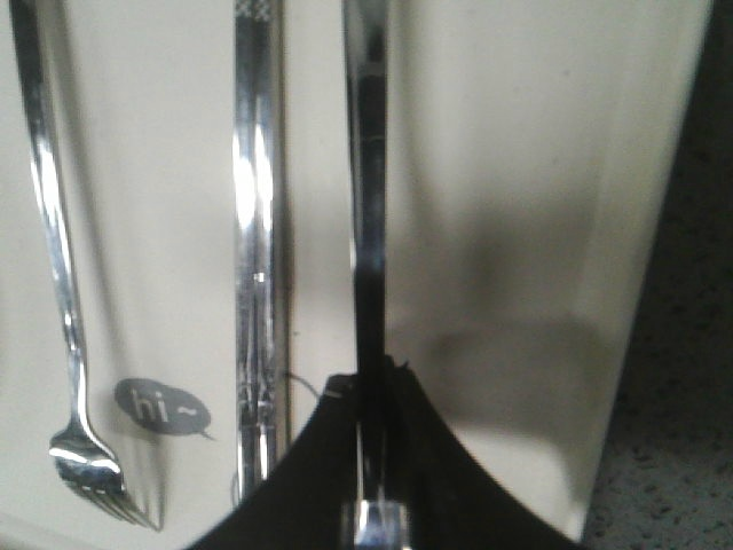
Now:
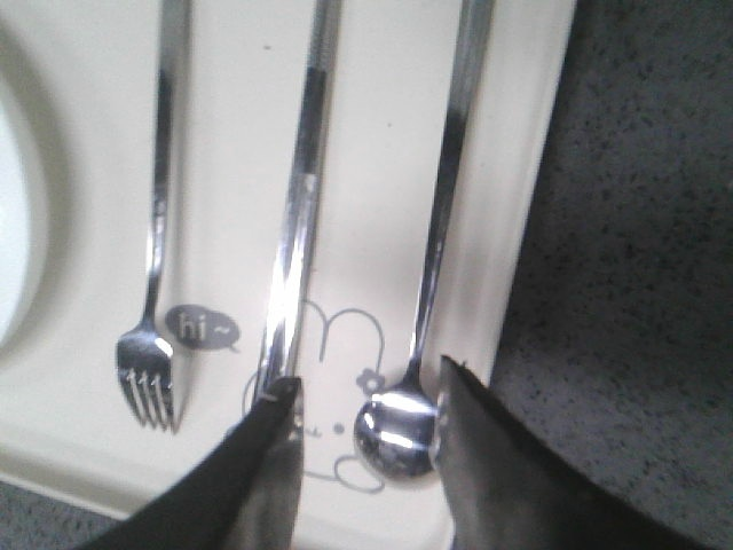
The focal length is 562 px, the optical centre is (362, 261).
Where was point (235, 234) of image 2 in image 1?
[177, 284]
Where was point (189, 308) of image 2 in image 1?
[140, 383]
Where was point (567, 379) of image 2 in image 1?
[715, 494]
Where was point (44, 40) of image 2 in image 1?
out of view
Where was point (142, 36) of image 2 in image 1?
out of view
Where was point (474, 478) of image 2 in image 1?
on the gripper
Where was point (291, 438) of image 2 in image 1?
on the gripper
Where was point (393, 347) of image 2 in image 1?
hidden
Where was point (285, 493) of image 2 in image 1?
on the gripper
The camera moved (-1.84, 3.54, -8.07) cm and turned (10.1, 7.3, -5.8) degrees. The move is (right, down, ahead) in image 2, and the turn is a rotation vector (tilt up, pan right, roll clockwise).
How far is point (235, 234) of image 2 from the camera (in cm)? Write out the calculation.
Same point in image 1: (177, 284)
Lens distortion: small
With the camera's turn undone = (177, 284) rotated by (-10.1, -7.3, 5.8) degrees = (82, 365)
Disparity in x = 82 - 235 = -153 px
Pixels from centre = 82 - 362 = -280 px
Depth = (focal length * move right - pixels from centre * move ahead) / disparity = (562 * (-1.84) - (-280) * (-8.07)) / (-153) = (-1034.08 - 2259.6) / (-153) = -3293.68 / (-153) = 21.5 cm
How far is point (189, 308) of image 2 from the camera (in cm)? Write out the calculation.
Same point in image 1: (140, 383)
Lens distortion: small
With the camera's turn undone = (140, 383) rotated by (-10.1, -7.3, 5.8) degrees = (19, 473)
Disparity in x = 19 - 189 = -170 px
Pixels from centre = 19 - 362 = -343 px
Depth = (focal length * move right - pixels from centre * move ahead) / disparity = (562 * (-1.84) - (-343) * (-8.07)) / (-170) = (-1034.08 - 2768.01) / (-170) = -3802.09 / (-170) = 22.4 cm
